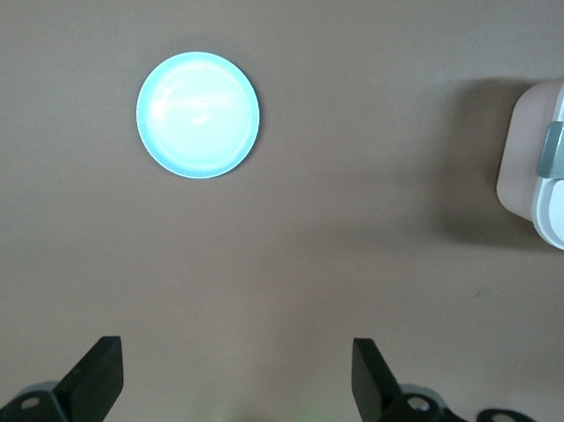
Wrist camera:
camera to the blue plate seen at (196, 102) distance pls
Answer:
Approx. 23.1 in
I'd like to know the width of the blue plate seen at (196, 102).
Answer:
Approx. 7.2 in
